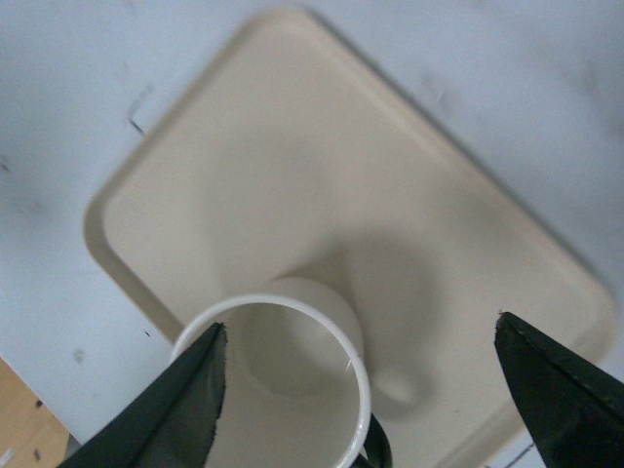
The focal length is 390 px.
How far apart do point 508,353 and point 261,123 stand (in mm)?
217

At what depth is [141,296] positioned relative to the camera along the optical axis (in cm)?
27.5

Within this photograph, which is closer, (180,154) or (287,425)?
(287,425)

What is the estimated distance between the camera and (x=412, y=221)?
250 millimetres

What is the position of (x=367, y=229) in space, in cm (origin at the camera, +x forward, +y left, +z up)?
(25.3, -3.6, 0.6)

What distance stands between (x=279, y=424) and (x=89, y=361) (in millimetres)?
156

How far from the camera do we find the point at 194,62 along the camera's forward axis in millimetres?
273

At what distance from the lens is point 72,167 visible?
283mm

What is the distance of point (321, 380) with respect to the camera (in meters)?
0.250

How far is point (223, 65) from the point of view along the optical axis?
0.872 ft

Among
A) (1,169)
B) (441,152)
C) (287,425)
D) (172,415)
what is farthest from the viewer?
(1,169)

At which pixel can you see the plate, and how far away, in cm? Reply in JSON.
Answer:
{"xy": [293, 175], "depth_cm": 26.1}

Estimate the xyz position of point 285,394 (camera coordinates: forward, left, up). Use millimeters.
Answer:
(253, 18, -102)

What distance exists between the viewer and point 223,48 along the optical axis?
0.857 feet

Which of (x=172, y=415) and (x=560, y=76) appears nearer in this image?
(x=172, y=415)

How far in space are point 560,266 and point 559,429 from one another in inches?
7.40

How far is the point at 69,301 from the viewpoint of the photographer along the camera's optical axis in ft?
0.929

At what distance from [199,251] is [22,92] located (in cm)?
18.8

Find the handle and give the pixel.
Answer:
(375, 449)
